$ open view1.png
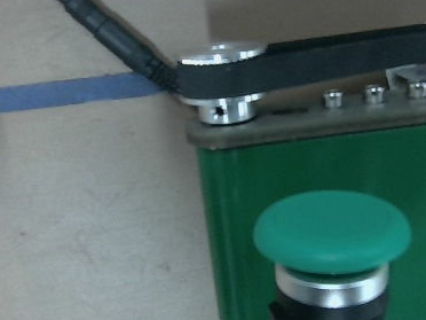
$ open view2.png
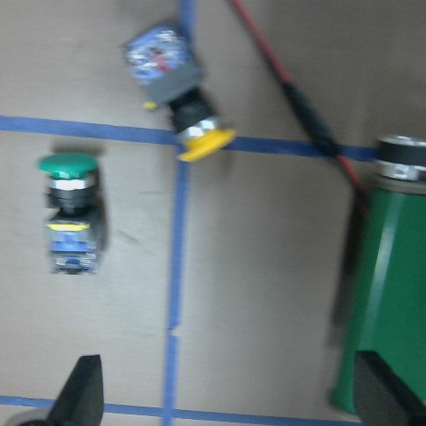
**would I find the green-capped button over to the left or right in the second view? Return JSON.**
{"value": "left"}

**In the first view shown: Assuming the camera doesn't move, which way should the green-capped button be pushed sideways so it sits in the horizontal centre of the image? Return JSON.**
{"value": "left"}

